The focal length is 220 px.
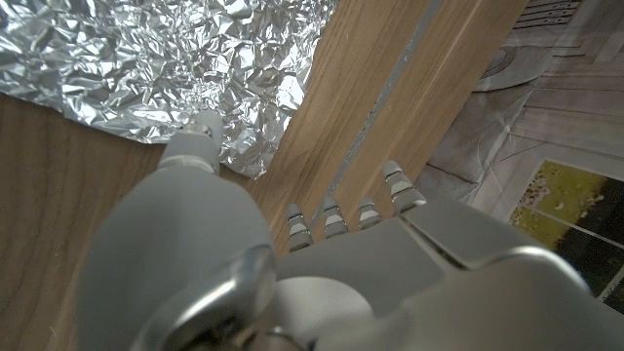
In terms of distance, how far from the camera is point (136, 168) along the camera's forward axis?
176mm

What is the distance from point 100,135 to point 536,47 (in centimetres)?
64.8

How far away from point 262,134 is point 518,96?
48.5 cm

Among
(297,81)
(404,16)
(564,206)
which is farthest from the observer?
(564,206)

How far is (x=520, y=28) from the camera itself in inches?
16.82

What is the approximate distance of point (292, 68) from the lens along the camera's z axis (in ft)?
0.68

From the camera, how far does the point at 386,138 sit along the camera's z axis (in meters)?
0.37

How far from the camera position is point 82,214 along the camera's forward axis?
0.552ft

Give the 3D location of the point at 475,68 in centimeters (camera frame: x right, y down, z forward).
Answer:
(33.4, -20.6, 43.2)

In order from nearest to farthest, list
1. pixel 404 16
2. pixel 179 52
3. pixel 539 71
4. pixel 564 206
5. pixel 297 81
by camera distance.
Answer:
pixel 179 52 → pixel 297 81 → pixel 404 16 → pixel 564 206 → pixel 539 71

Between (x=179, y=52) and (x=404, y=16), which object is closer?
(x=179, y=52)

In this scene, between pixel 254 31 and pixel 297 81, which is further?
pixel 297 81

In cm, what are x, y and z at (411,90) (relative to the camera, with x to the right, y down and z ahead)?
(16.7, -13.4, 34.7)

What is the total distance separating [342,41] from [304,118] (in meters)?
0.09

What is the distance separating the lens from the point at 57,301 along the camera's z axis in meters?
0.19

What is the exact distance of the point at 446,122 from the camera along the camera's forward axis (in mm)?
467

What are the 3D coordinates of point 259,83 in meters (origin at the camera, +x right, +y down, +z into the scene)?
(-0.043, -0.082, 0.198)

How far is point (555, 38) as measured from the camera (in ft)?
1.25

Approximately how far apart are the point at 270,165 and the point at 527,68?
1.656 ft

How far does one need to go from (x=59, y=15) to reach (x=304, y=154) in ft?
0.70

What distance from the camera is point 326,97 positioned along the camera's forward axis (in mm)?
256

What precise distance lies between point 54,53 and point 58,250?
13.6 centimetres

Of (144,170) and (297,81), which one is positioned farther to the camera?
(297,81)
